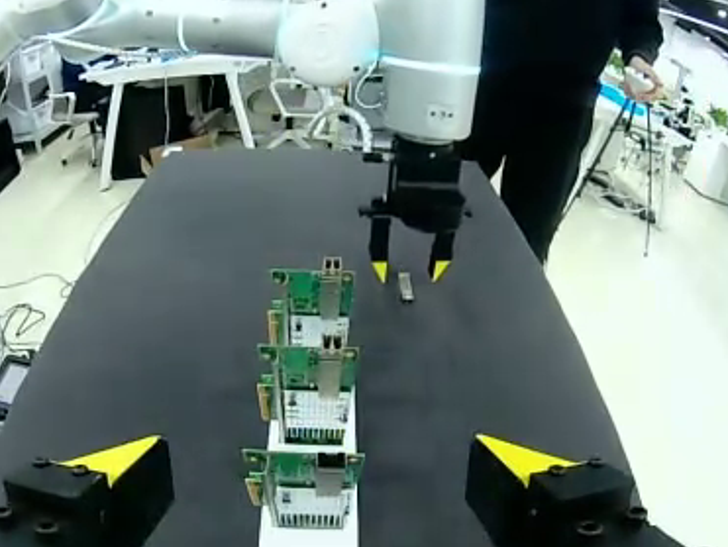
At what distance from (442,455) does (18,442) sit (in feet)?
1.44

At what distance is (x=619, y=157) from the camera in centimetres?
319.7

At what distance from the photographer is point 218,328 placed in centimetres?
45.3

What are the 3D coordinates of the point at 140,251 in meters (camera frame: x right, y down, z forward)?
(-0.329, -0.036, 0.551)

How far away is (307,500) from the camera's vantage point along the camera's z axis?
25.0cm

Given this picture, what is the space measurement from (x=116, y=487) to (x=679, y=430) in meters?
1.86

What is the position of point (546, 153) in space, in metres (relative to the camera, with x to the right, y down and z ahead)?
(0.471, -0.312, 0.968)

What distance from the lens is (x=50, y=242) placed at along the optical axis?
5.903ft

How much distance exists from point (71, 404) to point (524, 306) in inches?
21.90

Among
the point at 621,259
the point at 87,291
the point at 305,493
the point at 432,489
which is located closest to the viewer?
the point at 305,493

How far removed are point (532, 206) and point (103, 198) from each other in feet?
7.59

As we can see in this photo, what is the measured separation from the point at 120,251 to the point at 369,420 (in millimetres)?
447

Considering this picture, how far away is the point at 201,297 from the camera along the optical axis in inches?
19.25

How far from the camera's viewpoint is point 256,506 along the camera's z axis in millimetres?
299

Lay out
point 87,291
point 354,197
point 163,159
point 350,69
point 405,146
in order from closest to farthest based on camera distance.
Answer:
point 350,69
point 405,146
point 87,291
point 354,197
point 163,159

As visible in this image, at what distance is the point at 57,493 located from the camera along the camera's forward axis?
0.194 ft

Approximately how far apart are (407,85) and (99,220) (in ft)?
7.20

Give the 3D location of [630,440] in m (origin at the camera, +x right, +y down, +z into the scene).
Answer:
(0.992, 0.585, 1.201)

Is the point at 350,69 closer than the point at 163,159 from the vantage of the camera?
Yes

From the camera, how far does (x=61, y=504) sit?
5.8 cm

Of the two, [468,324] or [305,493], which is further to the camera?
[468,324]

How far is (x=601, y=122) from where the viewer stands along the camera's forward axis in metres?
2.28

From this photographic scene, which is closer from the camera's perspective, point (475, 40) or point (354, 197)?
point (475, 40)
